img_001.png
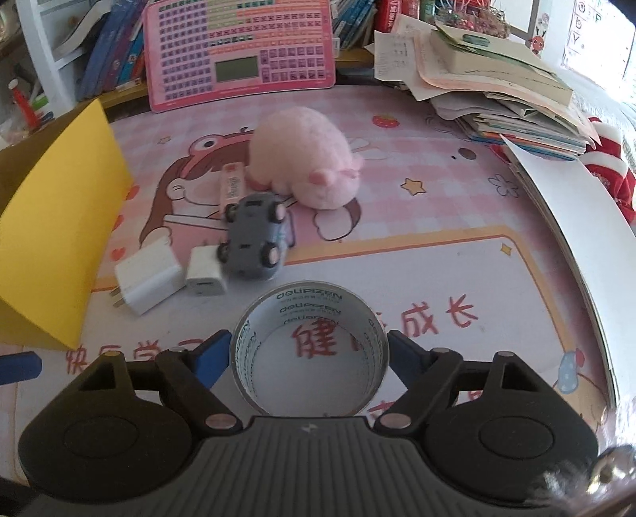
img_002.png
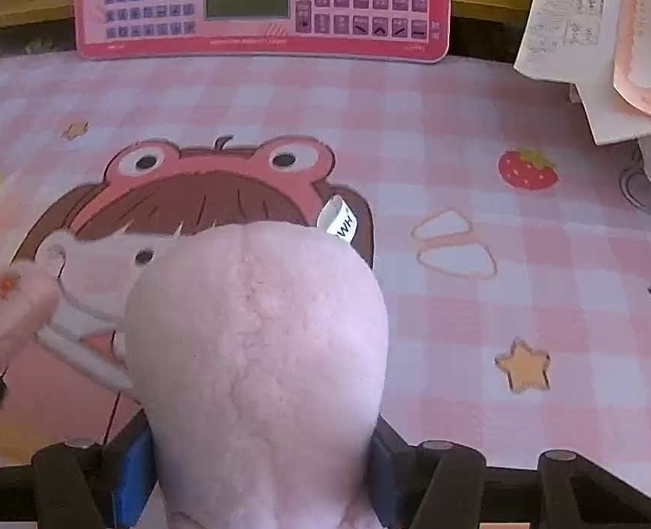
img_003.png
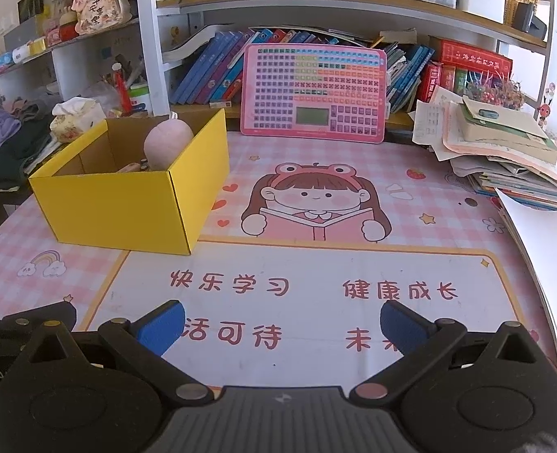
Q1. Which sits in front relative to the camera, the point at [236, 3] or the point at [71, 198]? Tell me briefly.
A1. It's the point at [71, 198].

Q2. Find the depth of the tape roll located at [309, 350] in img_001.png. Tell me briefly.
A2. The tape roll located at [309, 350] in img_001.png sits about 7.6 inches away.

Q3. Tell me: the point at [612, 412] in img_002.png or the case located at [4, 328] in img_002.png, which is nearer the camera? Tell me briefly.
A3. The closer one is the case located at [4, 328] in img_002.png.

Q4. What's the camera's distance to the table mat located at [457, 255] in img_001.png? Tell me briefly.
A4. The table mat located at [457, 255] in img_001.png sits about 9.2 inches away.

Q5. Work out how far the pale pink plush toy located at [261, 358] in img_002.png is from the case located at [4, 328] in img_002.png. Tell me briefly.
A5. About 3.8 inches apart.

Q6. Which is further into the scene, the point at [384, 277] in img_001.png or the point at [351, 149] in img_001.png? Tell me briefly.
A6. I'd go with the point at [351, 149] in img_001.png.

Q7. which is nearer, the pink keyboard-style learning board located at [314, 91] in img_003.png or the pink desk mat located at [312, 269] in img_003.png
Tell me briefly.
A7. The pink desk mat is the nearer one.

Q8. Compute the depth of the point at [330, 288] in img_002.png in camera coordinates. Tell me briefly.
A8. Its depth is about 5.1 inches.

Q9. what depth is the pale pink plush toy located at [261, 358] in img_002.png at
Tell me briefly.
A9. 4.5 inches.

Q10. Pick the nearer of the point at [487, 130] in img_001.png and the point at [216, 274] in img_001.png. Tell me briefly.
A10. The point at [216, 274] in img_001.png, by the look of it.

